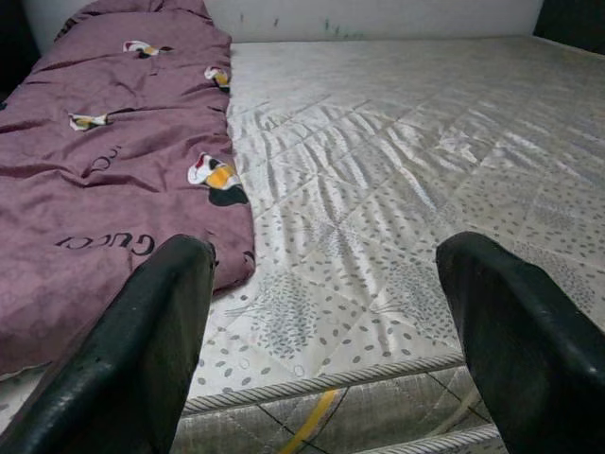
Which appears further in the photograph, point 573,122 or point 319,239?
point 573,122

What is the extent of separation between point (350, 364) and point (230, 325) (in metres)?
0.12

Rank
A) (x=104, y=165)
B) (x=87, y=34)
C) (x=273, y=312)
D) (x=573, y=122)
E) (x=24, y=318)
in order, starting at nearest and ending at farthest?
(x=24, y=318), (x=273, y=312), (x=104, y=165), (x=573, y=122), (x=87, y=34)

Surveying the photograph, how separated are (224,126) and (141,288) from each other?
0.64 meters

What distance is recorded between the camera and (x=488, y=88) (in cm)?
95.5

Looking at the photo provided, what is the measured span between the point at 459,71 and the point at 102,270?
3.539 ft

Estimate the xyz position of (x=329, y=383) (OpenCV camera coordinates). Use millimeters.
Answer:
(21, 131, 315)

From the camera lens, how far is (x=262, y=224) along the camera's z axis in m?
0.49

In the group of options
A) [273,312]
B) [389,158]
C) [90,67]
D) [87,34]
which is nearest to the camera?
[273,312]

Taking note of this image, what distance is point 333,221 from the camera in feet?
1.62

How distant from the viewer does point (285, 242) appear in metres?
0.46

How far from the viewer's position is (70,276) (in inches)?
12.62

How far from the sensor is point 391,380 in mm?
322

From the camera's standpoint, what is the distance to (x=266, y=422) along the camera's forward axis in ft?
0.98

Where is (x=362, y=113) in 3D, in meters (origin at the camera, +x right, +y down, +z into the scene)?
(0.123, -0.230, 0.800)

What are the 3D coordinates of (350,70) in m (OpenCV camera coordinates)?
(0.129, -0.421, 1.058)

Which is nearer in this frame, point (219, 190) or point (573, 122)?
point (219, 190)

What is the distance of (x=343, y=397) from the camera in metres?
0.31

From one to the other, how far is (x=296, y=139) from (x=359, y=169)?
0.15m

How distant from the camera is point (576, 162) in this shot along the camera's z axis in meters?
0.64

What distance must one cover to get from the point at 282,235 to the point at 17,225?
304mm

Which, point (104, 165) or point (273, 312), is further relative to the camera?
point (104, 165)

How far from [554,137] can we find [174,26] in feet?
3.39
